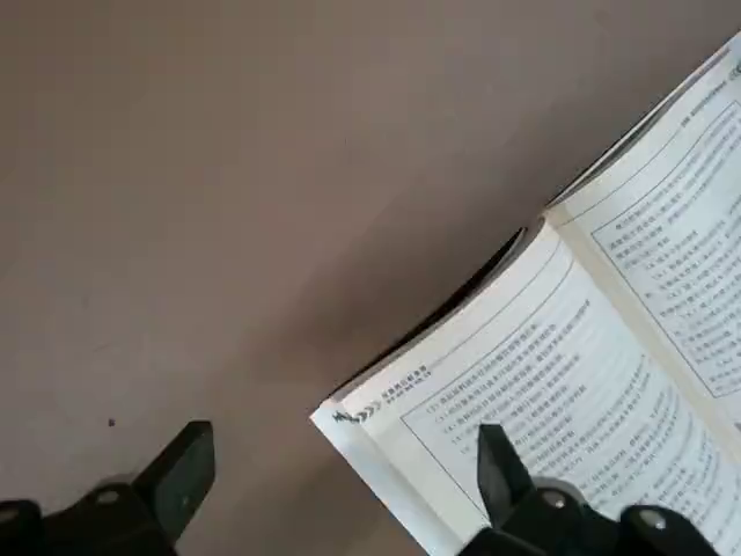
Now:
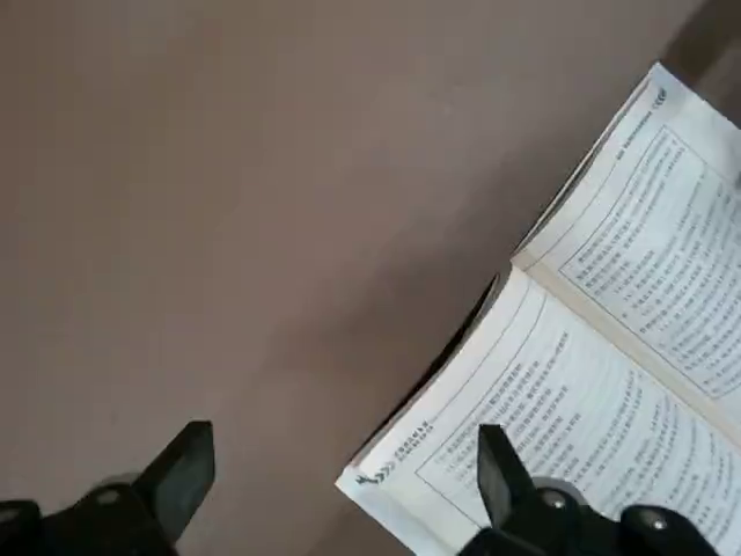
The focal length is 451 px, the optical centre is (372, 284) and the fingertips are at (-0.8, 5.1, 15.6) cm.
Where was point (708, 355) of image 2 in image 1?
[722, 351]
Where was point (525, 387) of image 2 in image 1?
[537, 349]
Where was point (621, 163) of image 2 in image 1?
[684, 131]
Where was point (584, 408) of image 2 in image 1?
[591, 381]
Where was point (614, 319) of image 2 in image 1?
[636, 297]
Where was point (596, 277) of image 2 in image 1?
[630, 249]
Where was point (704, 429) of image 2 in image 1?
[699, 425]
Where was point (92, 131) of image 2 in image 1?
out of view
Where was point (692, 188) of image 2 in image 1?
out of view
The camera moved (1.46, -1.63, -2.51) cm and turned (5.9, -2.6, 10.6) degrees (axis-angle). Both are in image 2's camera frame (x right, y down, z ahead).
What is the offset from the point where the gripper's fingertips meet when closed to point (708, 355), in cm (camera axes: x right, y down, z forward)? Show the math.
Same point in image 1: (722, 351)
Lens distortion: small
With the camera's turn undone = (722, 351) rotated by (-5.9, 2.6, -10.6) degrees = (772, 331)
Parallax in x = 772 − 708 = 64 px
Pixels from centre = 772 − 372 = 400 px
Depth = (focal length × move right − pixels from centre × move ahead) ÷ parallax = (451 × 1.46 − 400 × (-2.51)) ÷ 64 = (658.46 − (-1004)) ÷ 64 = 1662.46 ÷ 64 = 26.0 cm
Right of the camera ≈ 19.6 cm
Down from the camera ≈ 4.1 cm
Offset = (right, down, depth) − fingertips = (19.6, 4.1, 26.0) − (-0.8, 5.1, 15.6) = (20.4, -1.0, 10.4) cm
If I closed now, would that point be between the fingertips? no
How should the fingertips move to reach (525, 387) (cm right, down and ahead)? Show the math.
Same point in image 1: (537, 349)
Lens distortion: small
With the camera's turn undone = (537, 349) rotated by (-5.9, 2.6, -10.6) degrees = (578, 364)
Parallax in x = 578 − 525 = 53 px
Pixels from centre = 578 − 372 = 206 px
Depth = (focal length × move right − pixels from centre × move ahead) ÷ parallax = (451 × 1.46 − 206 × (-2.51)) ÷ 53 = (658.46 − (-517.06)) ÷ 53 = 1175.52 ÷ 53 = 22.2 cm
Right of the camera = (x − centre x) × depth ÷ focal length = (525 − 372) × 22.2 ÷ 451 = 7.5 cm
Down from the camera = (y − centre y) × depth ÷ focal length = (387 − 284) × 22.2 ÷ 451 = 5.1 cm
Offset = (right, down, depth) − fingertips = (7.5, 5.1, 22.2) − (-0.8, 5.1, 15.6) = (8.3, 0.0, 6.6) cm
If I closed now, would that point be between the fingertips? no
